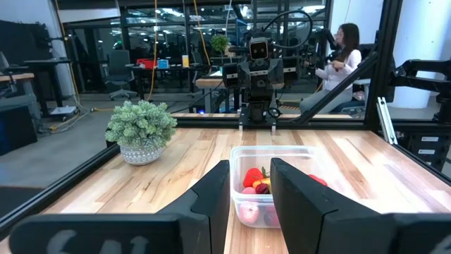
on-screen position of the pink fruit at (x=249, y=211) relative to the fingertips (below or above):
Below
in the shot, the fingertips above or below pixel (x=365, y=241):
Above
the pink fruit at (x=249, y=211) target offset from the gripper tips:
Right 0.019m; down 0.156m; forward 0.158m
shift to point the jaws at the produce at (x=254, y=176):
Right 0.037m; down 0.164m
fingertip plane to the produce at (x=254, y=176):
0.261m
